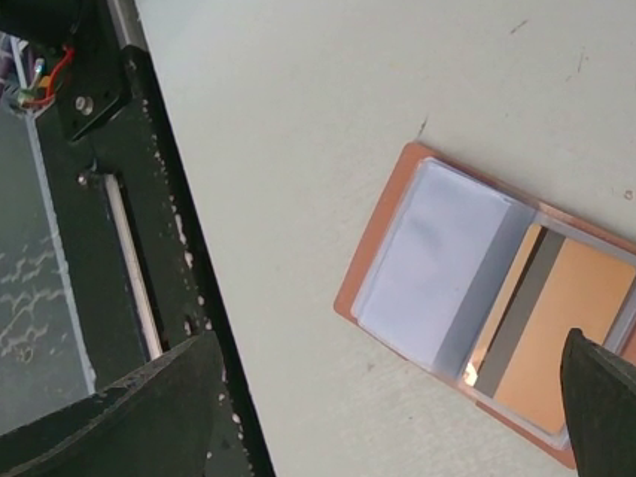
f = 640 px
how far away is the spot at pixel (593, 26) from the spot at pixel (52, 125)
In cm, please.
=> The distance is about 41.6 centimeters.
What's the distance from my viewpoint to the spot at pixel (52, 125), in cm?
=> 54.1 centimeters, roughly.
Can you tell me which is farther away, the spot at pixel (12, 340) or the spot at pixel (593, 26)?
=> The more distant is the spot at pixel (12, 340).
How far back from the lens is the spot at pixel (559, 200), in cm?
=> Depth: 30.2 centimeters.
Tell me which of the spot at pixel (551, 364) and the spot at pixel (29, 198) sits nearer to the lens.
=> I'd say the spot at pixel (551, 364).
